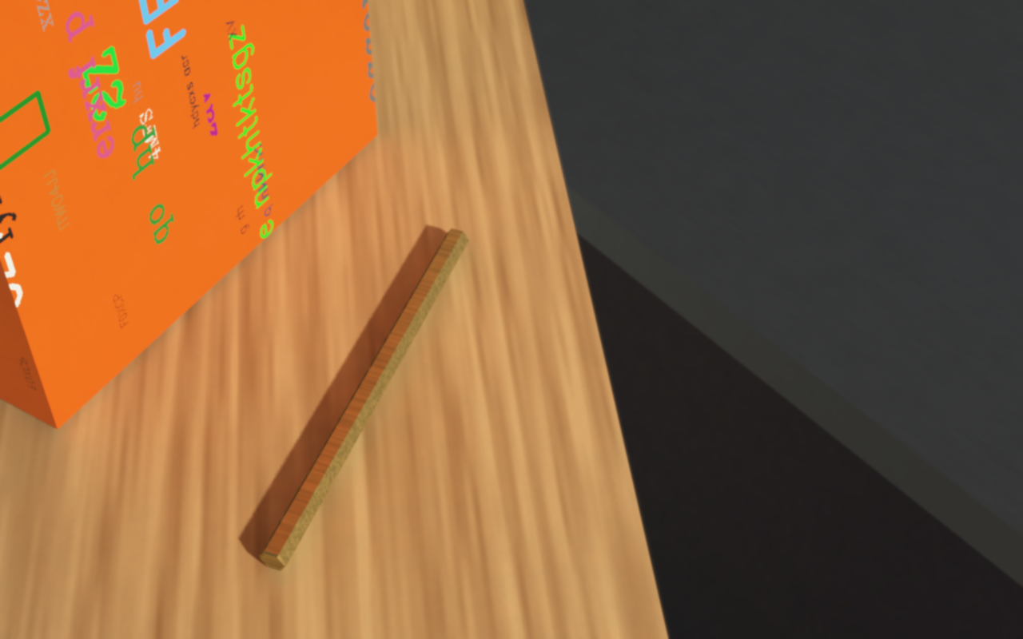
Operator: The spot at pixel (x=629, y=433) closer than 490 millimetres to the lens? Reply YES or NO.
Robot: NO
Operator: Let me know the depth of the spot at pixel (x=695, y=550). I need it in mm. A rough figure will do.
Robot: 755 millimetres
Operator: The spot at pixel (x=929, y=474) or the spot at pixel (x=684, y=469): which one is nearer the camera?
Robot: the spot at pixel (x=929, y=474)
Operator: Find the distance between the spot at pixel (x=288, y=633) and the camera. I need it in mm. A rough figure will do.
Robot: 223 millimetres
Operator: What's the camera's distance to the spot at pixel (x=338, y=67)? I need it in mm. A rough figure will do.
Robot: 285 millimetres
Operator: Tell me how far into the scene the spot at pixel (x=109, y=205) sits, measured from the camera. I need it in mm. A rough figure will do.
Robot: 240 millimetres
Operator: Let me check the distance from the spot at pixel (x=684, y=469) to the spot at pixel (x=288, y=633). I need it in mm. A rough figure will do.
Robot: 517 millimetres
